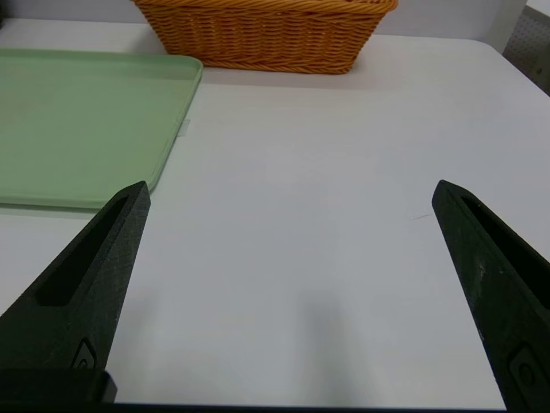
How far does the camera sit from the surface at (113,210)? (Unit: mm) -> 99
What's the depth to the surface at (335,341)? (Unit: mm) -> 193
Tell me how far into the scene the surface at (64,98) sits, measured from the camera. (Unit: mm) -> 368
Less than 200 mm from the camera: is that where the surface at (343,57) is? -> no
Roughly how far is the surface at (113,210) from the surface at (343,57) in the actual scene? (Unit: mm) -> 387
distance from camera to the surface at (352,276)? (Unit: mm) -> 225
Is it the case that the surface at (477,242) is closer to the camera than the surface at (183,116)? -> yes
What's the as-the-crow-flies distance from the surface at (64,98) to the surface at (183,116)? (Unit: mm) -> 132
